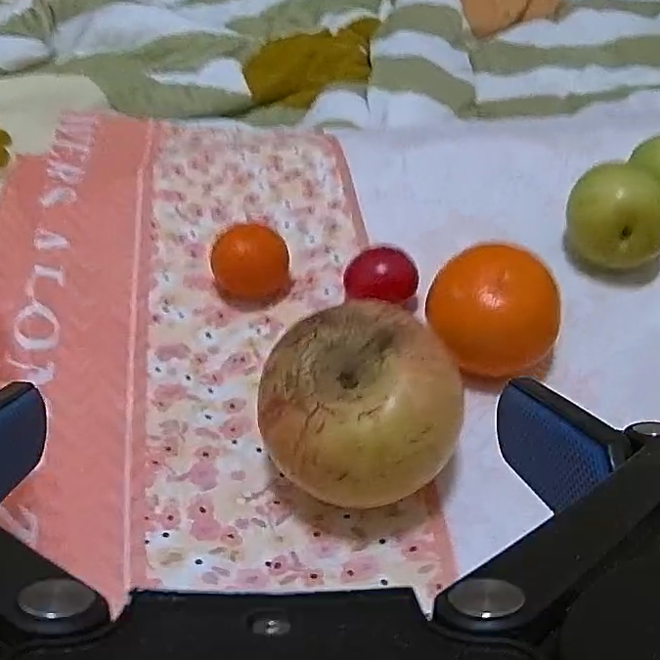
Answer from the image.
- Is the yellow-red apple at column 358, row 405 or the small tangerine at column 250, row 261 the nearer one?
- the yellow-red apple
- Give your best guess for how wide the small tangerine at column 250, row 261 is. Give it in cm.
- 3.6 centimeters
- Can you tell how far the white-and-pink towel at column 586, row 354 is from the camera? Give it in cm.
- 30.6 centimeters
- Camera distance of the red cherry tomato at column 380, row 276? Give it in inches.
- 12.5 inches
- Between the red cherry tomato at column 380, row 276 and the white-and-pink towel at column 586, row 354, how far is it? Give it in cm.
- 10.2 centimeters
